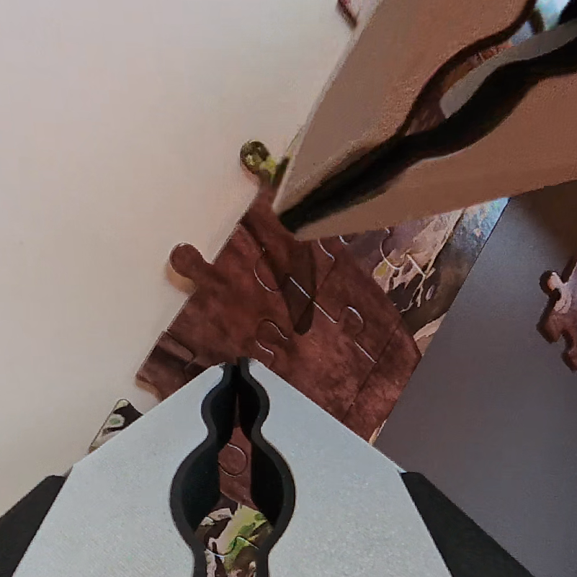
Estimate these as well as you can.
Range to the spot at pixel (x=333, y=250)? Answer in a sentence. That's 178 millimetres.
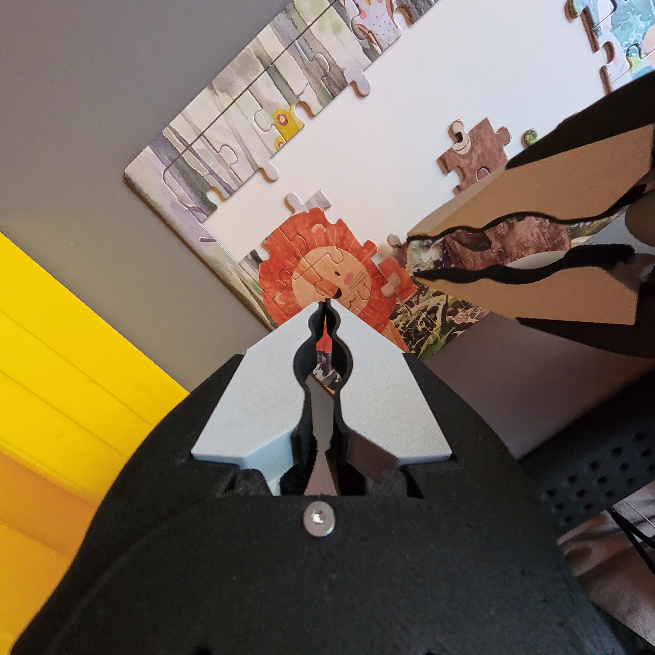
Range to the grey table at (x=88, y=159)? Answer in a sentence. That's 150 millimetres.
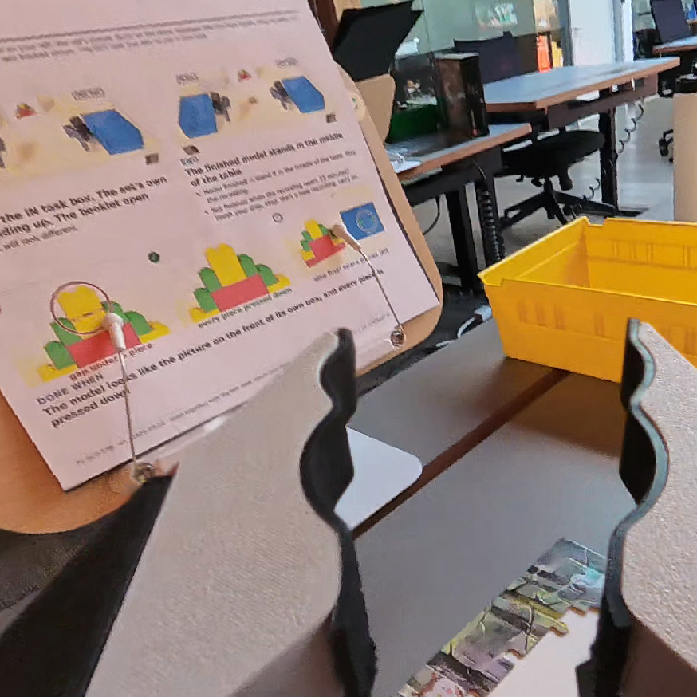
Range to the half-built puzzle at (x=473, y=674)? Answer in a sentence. That's 359 millimetres.
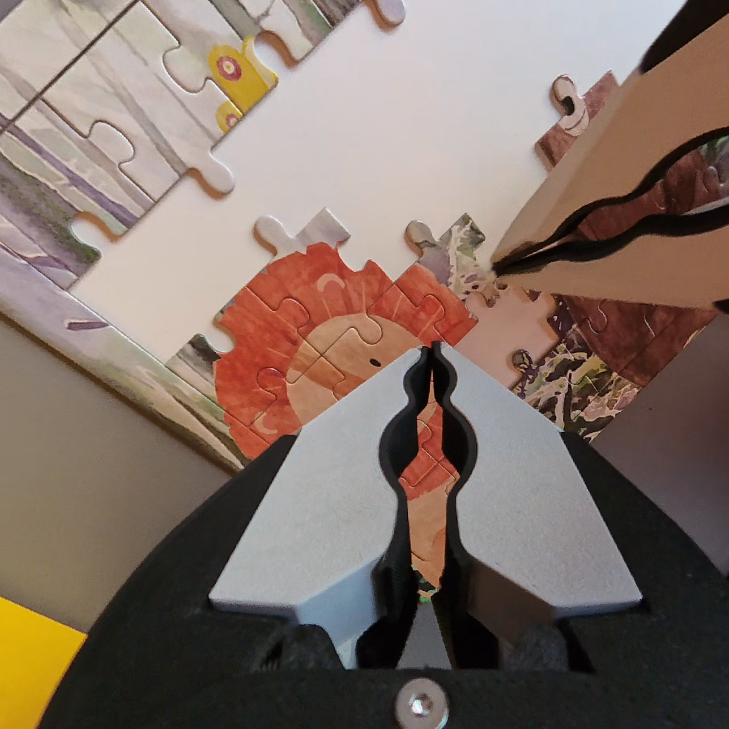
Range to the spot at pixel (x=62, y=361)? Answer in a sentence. That's 146 millimetres.
